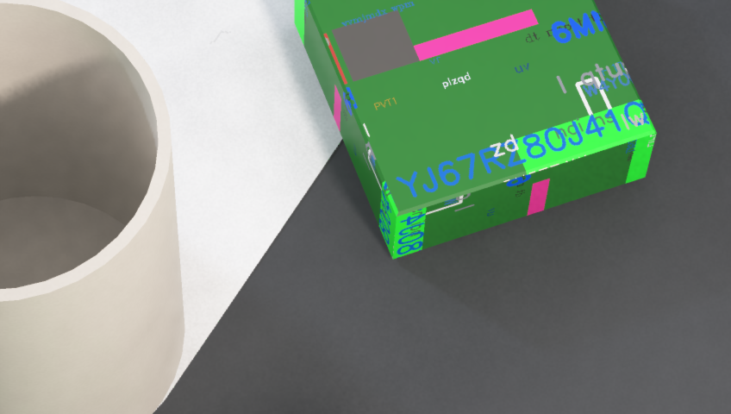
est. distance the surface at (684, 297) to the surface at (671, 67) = 7.0 cm
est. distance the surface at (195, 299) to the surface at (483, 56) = 9.9 cm
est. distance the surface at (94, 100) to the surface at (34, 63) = 1.8 cm
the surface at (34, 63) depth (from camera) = 67.0 cm
